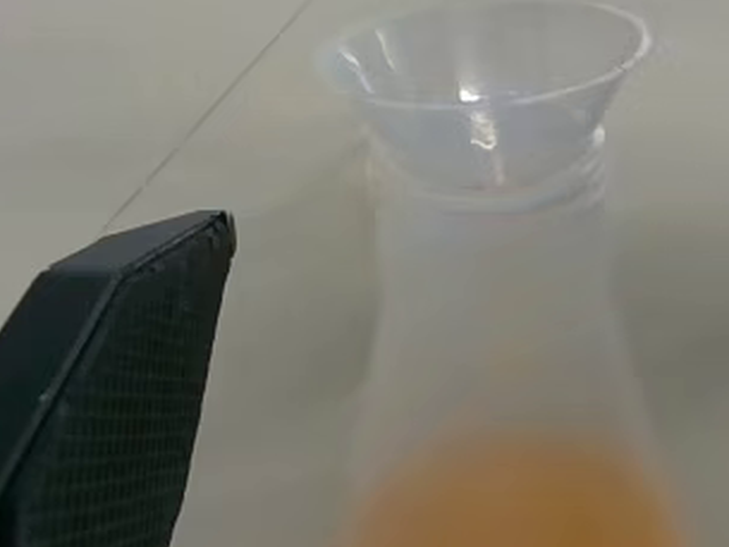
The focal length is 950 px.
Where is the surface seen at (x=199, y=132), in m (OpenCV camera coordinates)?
(-0.084, -0.074, 0.496)

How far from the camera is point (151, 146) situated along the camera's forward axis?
0.481 metres

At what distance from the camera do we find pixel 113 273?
78mm

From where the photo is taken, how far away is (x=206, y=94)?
1.761 ft

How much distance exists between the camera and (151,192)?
1.448 feet

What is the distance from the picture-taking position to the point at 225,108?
0.518 meters

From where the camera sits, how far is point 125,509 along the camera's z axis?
3.00 inches

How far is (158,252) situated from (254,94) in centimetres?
45.8

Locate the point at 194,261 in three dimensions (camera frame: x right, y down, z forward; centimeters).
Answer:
(-1.6, -0.1, 9.3)

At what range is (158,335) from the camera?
0.272 feet

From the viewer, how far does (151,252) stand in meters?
0.085

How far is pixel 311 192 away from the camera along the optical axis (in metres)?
0.422

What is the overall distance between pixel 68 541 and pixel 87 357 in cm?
1.2

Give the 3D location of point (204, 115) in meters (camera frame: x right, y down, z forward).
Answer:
(-0.084, -0.085, 0.512)
